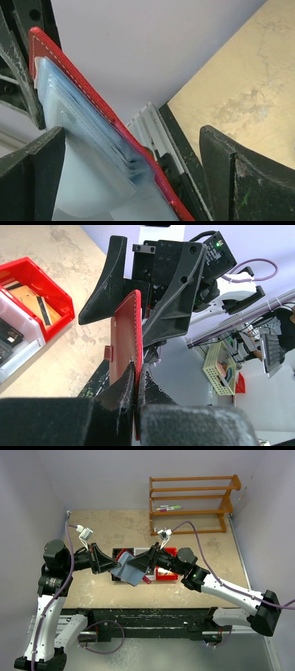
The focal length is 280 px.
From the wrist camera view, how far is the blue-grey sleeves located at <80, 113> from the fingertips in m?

0.034 m

